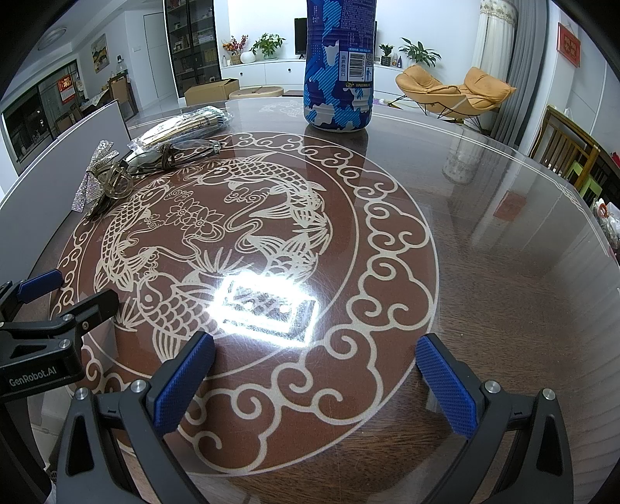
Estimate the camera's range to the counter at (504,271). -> 6 inches
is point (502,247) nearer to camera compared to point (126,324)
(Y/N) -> N
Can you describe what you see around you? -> My gripper fingers, black with blue pads, are over a glossy table with a round brown panel decorated in pale swirls. A blue patterned container stands near the far edge, with glasses and a clear plastic package off to the left. Beyond the table is a bright room with a tan lounge chair, potted plants and a long white cabinet.
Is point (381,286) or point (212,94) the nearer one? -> Point (381,286)
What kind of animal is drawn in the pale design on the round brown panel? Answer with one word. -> Fish
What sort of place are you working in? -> A home living area
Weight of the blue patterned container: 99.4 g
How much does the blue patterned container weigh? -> The blue patterned container weighs 99.4 g.
